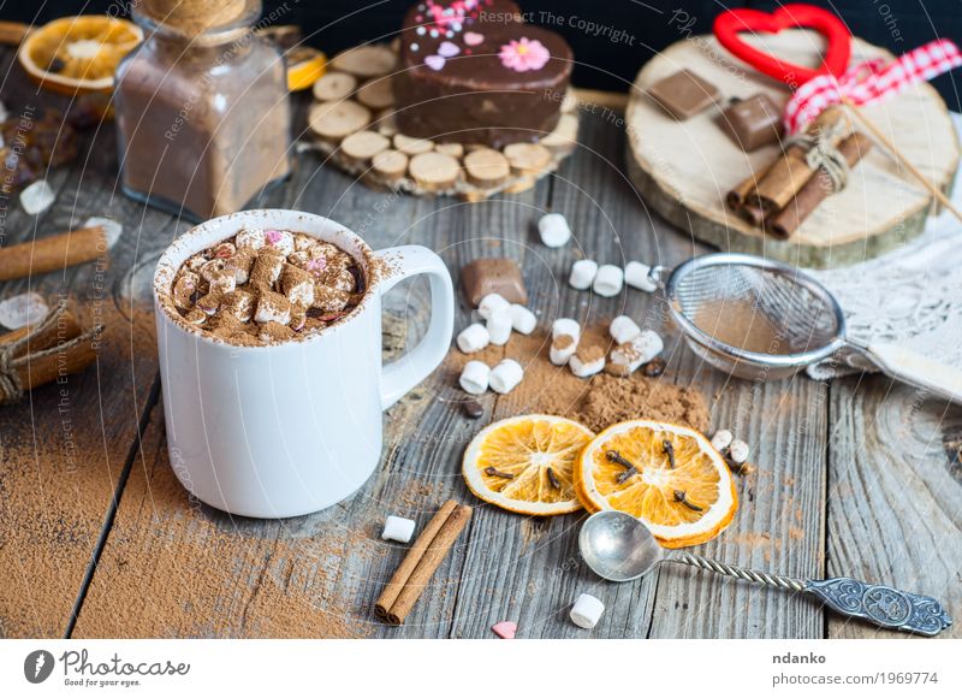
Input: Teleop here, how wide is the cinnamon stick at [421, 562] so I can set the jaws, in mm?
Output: Approx. 12 mm.
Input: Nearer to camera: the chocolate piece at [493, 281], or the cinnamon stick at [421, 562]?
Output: The cinnamon stick.
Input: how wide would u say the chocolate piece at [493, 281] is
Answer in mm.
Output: Approx. 30 mm.
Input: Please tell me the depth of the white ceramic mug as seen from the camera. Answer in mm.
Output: Approx. 652 mm.
